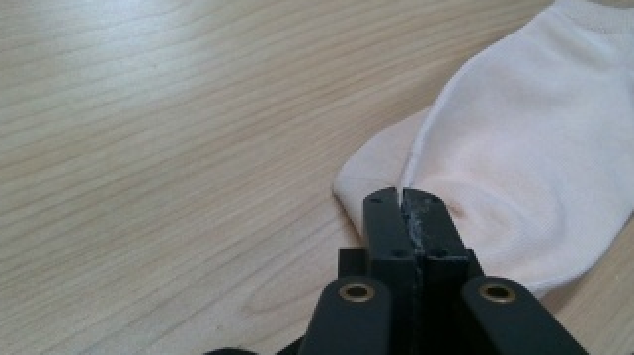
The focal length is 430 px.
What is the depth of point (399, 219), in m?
0.095
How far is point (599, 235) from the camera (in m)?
0.164
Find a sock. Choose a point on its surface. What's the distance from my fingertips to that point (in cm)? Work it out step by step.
Where the fingertips would meet: at (396, 243), depth ≈ 11.2 cm
Sock: at (561, 123), depth ≈ 18.6 cm
Ahead = object depth - fingertip depth = 18.6 - 11.2 = 7.4 cm
Right of the fingertips ≈ 7.9 cm
Down from the fingertips ≈ -4.8 cm
Total distance = sqrt(ahead^2 + right^2 + down^2) = sqrt(7.4^2 + 7.9^2 + (-4.8)^2) = 11.8 cm
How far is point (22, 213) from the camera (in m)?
0.120
